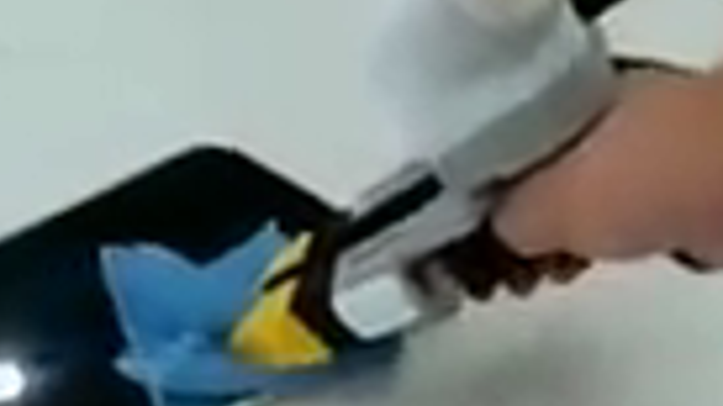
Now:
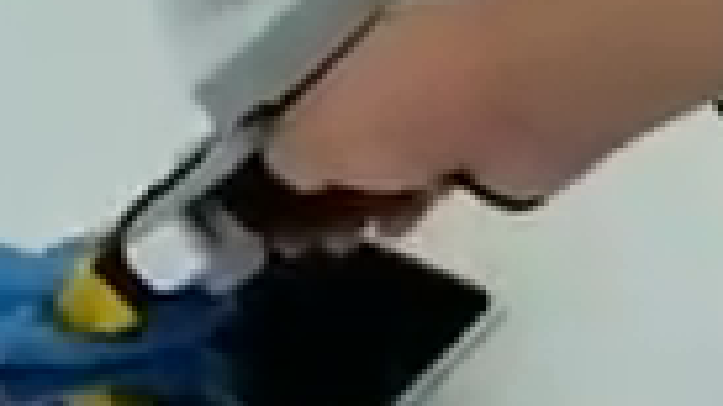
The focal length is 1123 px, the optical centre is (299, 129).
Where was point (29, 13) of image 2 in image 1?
out of view
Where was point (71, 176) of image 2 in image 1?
[80, 131]
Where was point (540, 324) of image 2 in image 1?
hidden
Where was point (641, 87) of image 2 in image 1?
moved
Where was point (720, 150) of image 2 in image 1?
out of view
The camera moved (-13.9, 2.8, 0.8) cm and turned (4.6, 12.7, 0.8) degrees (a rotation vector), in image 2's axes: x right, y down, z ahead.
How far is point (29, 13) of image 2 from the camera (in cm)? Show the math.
Same point in image 1: out of view, so can't triangulate
Estimated depth ≈ 77.1 cm
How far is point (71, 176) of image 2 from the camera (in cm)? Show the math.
Same point in image 1: (80, 131)
Lens distortion: small
With the camera's turn undone = (80, 131) rotated by (-4.6, -12.7, -0.8) degrees = (-196, 230)
Parallax in x = -196 − 71 = -267 px
Pixels from centre = -196 − 299 = -495 px
Depth = (focal length × move right − pixels from centre × move ahead) / parallax = (1123 × (-13.9) − (-495) × 0.8) / (-267) = (-15609.7 − (-396)) / (-267) = -15213.7 / (-267) = 57.0 cm
